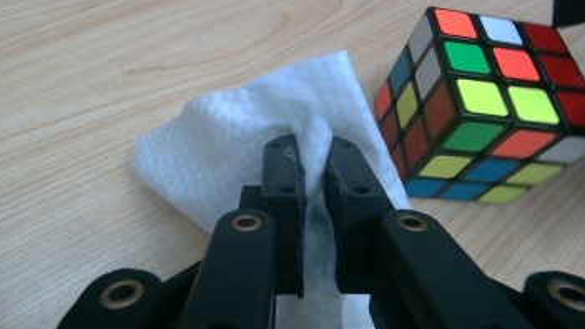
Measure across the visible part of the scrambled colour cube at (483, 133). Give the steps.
Real span ≈ 7.5 cm
Edges: (472, 200), (503, 18)
Apparent span = √((503 - 472)² + (200 - 18)²) = 185 px
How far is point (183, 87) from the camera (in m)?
0.175
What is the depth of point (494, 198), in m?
0.156
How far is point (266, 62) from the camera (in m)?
0.191
